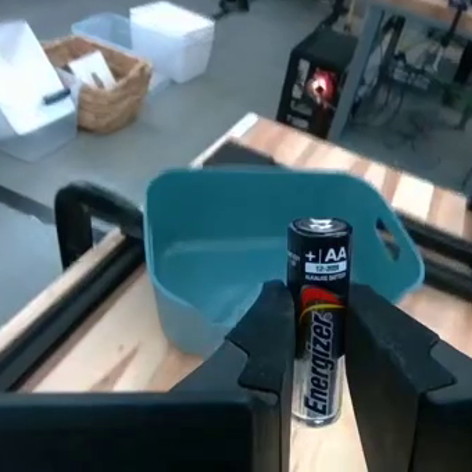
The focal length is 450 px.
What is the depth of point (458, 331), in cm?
40.9
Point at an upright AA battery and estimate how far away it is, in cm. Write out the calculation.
Location: (319, 318)
Edges: (314, 424), (320, 218)
Apparent span = √((320 - 314)² + (424 - 218)²) = 206 px
True span ≈ 4.8 cm
Distance = focal length · true span / apparent span = 450 · 4.8 / 206 = 10.5 cm
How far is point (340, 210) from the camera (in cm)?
42.8
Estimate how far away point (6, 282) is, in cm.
132.9
